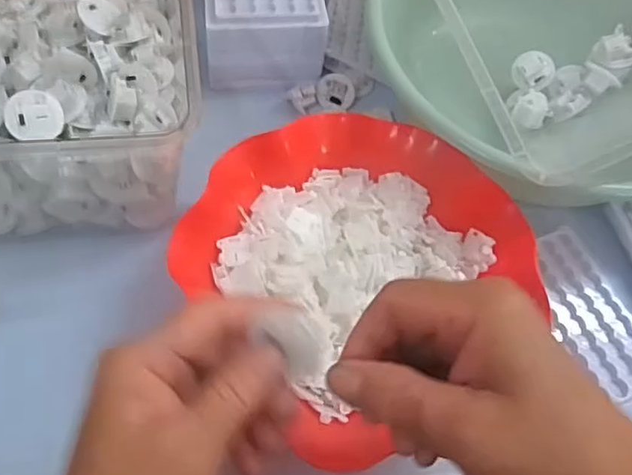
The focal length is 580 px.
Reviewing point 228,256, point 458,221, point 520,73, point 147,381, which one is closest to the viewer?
point 147,381

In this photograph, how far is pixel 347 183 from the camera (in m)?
0.432

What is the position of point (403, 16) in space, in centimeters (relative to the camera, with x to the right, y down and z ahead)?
(7.6, -19.4, 49.5)

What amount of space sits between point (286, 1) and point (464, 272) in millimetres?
249

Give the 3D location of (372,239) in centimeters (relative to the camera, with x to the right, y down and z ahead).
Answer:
(3.9, 0.0, 40.5)

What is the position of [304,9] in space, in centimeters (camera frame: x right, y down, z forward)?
(-0.9, -18.2, 44.6)

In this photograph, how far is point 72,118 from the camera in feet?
1.183

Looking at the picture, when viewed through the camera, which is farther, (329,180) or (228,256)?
(329,180)

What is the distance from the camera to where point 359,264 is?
1.323ft

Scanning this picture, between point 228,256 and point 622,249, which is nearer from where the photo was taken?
point 228,256

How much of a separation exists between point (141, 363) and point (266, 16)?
309 millimetres

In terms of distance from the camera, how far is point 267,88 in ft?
1.648

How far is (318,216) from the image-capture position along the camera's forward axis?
400 millimetres

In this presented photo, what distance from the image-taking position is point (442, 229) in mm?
424

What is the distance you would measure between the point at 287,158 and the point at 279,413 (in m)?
0.212

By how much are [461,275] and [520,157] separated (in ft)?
0.294

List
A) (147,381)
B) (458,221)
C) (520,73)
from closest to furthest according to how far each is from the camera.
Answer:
(147,381), (458,221), (520,73)

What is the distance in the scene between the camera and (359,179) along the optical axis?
0.431 meters

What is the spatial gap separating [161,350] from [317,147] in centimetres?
22.4

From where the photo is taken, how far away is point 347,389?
0.751 feet

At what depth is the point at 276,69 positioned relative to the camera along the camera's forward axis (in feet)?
1.581

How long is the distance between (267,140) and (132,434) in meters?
0.236

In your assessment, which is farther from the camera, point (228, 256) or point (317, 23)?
point (317, 23)
